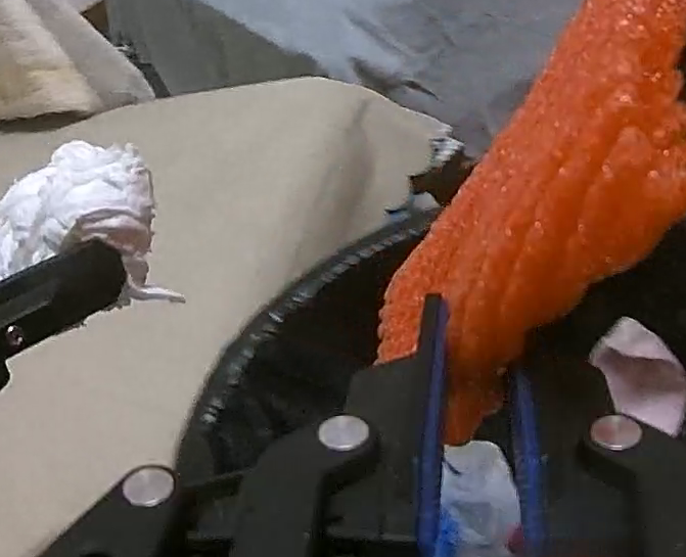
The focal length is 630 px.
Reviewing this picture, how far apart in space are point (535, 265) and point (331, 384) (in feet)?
0.96

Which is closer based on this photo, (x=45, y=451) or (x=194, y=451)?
(x=194, y=451)

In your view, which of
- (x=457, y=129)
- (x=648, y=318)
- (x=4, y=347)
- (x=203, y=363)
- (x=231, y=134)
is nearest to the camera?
(x=4, y=347)

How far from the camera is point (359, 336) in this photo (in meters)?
0.37

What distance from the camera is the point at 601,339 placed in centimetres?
35.4

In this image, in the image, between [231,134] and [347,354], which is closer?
[347,354]

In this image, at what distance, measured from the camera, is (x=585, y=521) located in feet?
0.23

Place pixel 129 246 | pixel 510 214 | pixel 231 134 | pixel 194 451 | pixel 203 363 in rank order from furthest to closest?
pixel 231 134
pixel 203 363
pixel 194 451
pixel 129 246
pixel 510 214

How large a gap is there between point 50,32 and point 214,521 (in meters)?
0.73

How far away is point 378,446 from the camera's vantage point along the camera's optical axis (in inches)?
3.28

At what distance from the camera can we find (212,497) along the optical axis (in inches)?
3.27

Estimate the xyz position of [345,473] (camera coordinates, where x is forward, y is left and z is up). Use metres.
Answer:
(0.079, 0.001, -0.025)

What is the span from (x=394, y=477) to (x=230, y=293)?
33.2cm

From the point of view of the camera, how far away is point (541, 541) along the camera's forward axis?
0.07 metres

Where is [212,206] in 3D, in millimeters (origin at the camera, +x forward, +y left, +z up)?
(471, 101, 51)

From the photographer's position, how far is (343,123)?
0.50 m

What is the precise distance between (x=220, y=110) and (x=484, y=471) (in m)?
0.39

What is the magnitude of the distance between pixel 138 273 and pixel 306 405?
208mm

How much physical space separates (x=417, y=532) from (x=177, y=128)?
0.55 m

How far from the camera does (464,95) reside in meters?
0.88

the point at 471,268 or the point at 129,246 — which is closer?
the point at 471,268

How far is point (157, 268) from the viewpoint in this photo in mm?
443

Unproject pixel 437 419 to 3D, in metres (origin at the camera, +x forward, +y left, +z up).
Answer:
(0.087, -0.013, -0.020)
